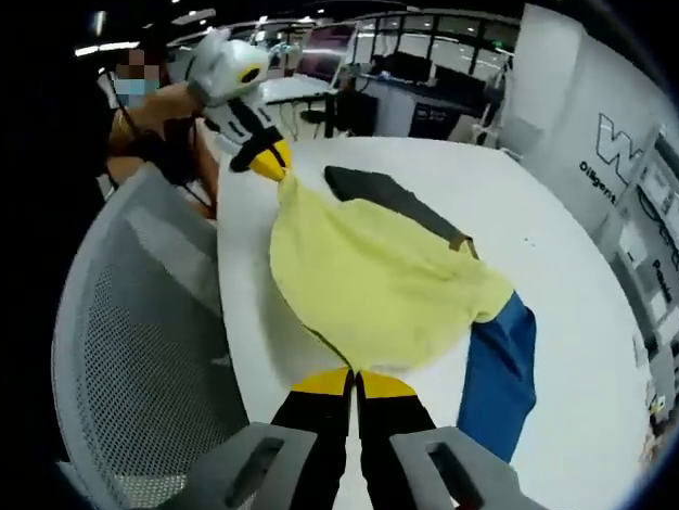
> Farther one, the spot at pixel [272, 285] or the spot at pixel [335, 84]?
spot at pixel [335, 84]
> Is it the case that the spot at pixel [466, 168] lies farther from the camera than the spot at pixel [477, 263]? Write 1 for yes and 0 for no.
1
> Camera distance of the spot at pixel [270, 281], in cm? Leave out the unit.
27.5
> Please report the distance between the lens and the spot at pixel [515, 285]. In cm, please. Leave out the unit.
30.7
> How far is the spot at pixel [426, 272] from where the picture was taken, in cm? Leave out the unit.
28.5
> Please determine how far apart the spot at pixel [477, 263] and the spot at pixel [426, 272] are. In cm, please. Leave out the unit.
8.5
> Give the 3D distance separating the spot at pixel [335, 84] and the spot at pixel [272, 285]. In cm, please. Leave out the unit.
58.5
